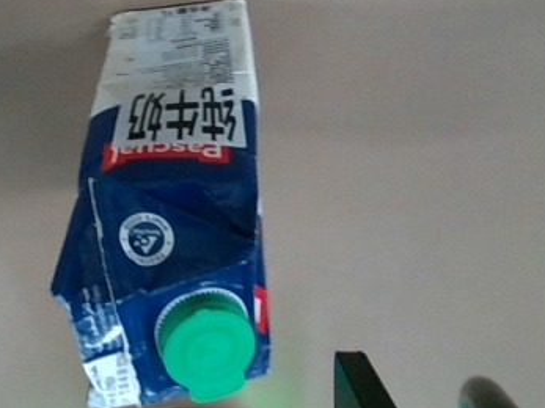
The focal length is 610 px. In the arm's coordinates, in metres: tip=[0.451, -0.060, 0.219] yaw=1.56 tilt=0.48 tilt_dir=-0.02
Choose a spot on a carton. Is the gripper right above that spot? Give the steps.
Carton: at (170, 218)
Going straight down, the gripper lands at: (159, 282)
Offset right in the image ~ 0.004 m
Offset up in the image ~ 0.008 m
Image right, in the arm's axes = (cos(yaw), sin(yaw)) = (cos(1.56), sin(1.56)) = (0.011, 1.000)
Image up, in the arm's axes = (-sin(yaw), cos(yaw)) = (-1.000, 0.011)
Move = offset right * image right + offset up * image up = 0.004 * (0.011, 1.000) + 0.008 * (-1.000, 0.011) = (-0.008, 0.004) m
Goal = tip + move = (0.451, -0.060) + (-0.008, 0.004) = (0.443, -0.056) m
Length of the move = sqrt((-0.008)**2 + 0.004**2) = 0.009 m
Lined up (within 0.02 m)? 0.009 < 0.02, so yes
